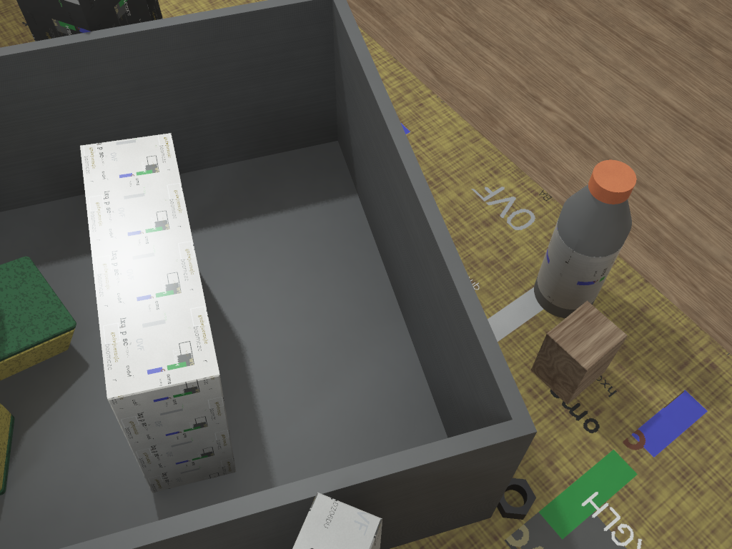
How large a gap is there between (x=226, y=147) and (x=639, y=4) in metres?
1.866

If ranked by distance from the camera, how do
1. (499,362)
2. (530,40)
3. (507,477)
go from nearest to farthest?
(499,362)
(507,477)
(530,40)

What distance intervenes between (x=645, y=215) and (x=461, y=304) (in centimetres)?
143.2

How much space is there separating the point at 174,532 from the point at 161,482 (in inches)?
6.66

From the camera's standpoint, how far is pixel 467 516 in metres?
0.509

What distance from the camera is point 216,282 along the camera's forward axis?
2.107 feet

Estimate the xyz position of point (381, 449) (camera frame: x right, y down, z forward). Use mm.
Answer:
(12, 134, 559)

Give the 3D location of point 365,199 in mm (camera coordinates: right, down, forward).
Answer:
(0, -68, 664)

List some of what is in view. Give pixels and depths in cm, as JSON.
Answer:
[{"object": "block", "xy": [577, 352], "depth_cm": 53.9}, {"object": "nut", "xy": [527, 497], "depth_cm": 53.0}]

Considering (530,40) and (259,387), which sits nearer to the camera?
(259,387)

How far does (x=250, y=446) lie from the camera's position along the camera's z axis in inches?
22.07

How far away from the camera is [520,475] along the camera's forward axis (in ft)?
1.810

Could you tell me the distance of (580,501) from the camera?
54.1cm

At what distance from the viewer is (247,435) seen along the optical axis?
1.854 ft

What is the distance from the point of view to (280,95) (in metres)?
0.666

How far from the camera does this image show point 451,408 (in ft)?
1.739

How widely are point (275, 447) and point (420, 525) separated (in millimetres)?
131

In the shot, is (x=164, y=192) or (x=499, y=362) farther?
(x=164, y=192)
